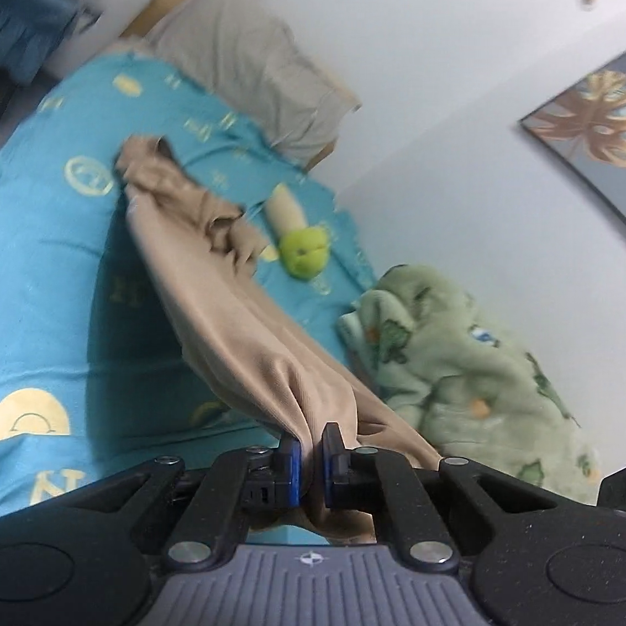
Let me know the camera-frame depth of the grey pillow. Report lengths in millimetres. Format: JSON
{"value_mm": 952}
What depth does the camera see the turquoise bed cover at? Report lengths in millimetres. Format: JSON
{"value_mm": 342}
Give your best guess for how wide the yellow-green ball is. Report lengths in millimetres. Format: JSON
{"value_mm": 111}
